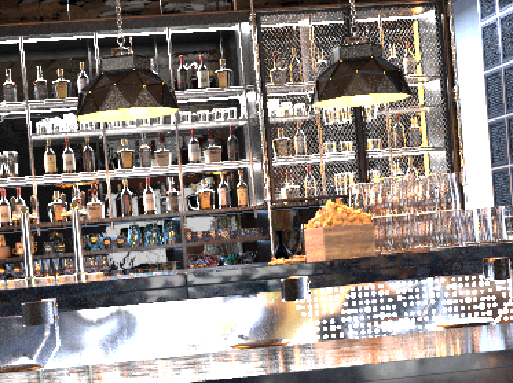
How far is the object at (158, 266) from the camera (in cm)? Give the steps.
Edge pixels: (129, 267), (180, 266)
Physical span ≈ 39.6 cm
Span in the image = √((180 − 129)² + (267 − 266)²) = 51 px
Focal length ≈ 1220 px
Distance = focal length × physical span / span in the image = 1220 × 39.6 / 51 = 947.3 cm
